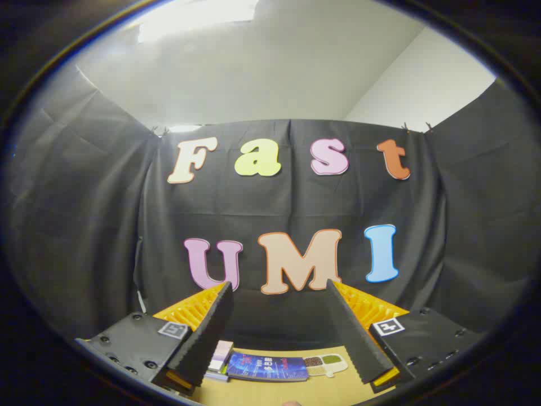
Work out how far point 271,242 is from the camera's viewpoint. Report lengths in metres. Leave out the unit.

0.817

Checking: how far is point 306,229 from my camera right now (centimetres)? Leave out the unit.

82.6

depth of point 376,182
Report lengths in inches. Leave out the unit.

34.7

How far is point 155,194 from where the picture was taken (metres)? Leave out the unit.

0.964

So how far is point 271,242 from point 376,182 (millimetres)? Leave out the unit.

660

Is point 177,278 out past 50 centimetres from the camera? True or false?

true

